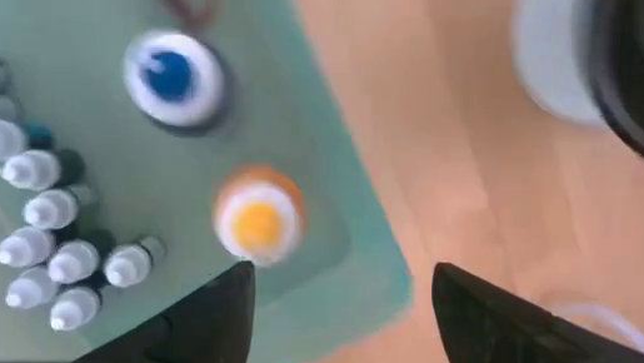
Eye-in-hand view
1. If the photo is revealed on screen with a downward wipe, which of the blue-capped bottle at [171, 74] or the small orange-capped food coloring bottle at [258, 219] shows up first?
the blue-capped bottle
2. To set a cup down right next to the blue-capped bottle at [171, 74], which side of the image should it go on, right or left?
left
